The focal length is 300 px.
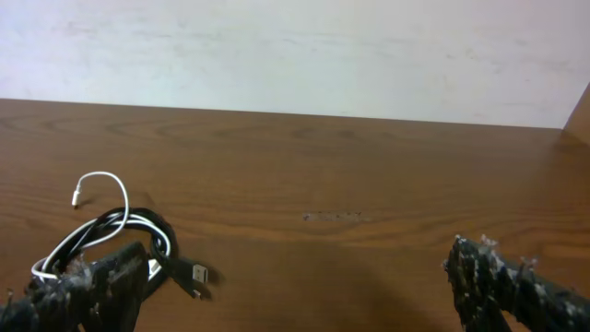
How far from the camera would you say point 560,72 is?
1.820ft

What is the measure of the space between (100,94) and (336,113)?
1.546 feet

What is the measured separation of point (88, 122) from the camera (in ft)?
1.769

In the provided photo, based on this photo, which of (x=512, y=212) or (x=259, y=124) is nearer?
(x=512, y=212)

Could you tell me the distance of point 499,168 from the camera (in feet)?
1.526

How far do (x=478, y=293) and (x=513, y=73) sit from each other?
63.5 cm

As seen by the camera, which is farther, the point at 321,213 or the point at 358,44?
the point at 358,44

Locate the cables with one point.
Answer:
[138, 226]

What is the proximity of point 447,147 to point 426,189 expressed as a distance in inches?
5.98

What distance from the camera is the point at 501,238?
0.337 metres

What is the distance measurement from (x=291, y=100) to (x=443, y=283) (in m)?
0.416

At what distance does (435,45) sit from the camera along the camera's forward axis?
53.4 centimetres

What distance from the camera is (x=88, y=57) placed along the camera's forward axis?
0.556m

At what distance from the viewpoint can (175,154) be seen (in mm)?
458

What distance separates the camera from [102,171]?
41.6 centimetres

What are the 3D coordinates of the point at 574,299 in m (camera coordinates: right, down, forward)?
(0.057, 0.027, 0.060)

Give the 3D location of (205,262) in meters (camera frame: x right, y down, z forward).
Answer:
(-0.085, 0.096, 0.292)

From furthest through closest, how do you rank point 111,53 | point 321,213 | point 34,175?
point 111,53 → point 34,175 → point 321,213
